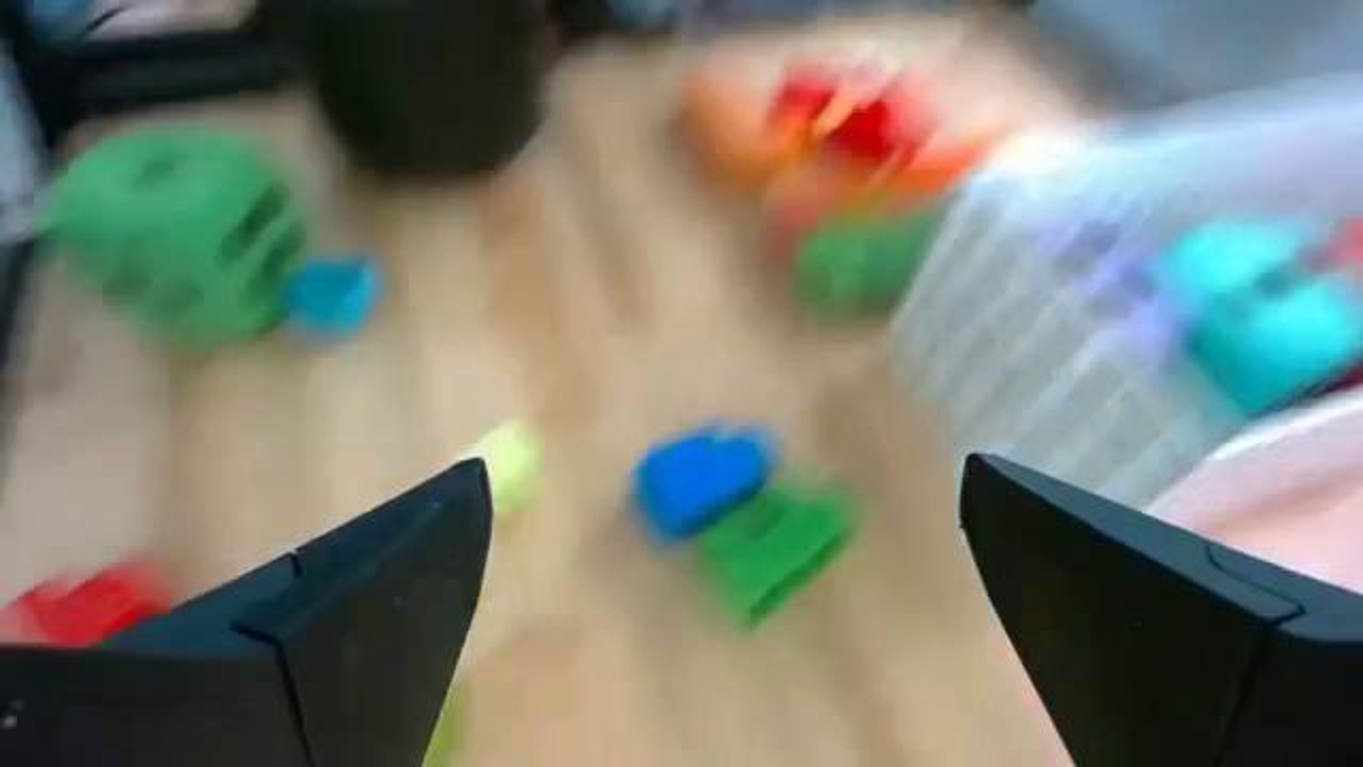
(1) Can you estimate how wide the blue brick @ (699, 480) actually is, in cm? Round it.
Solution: 4cm
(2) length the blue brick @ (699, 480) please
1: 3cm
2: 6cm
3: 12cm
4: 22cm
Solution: 2
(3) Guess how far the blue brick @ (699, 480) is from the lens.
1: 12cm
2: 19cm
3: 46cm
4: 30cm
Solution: 4
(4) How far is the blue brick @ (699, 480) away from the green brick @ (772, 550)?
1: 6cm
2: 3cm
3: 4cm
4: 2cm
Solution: 3
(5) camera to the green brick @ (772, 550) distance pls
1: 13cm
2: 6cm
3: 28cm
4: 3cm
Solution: 3
